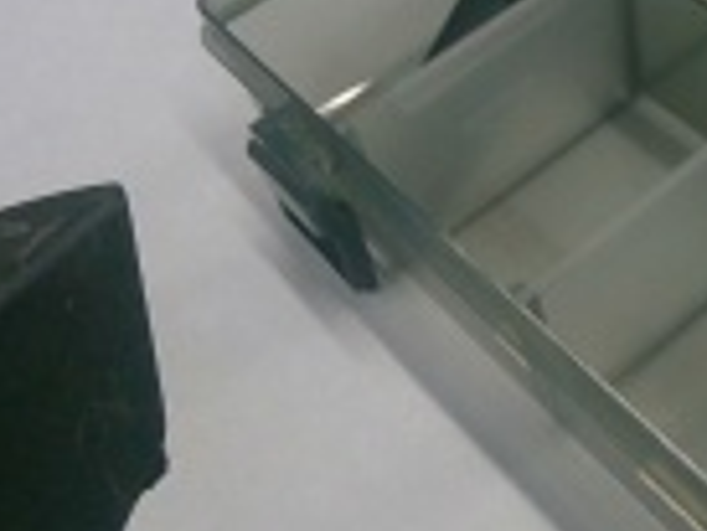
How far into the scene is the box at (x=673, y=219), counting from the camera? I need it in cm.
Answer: 17.2 cm
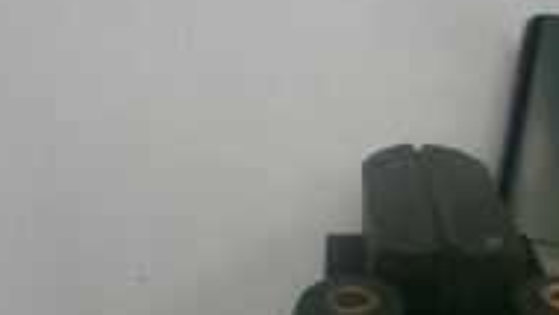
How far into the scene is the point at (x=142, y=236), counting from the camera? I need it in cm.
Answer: 12.2 cm
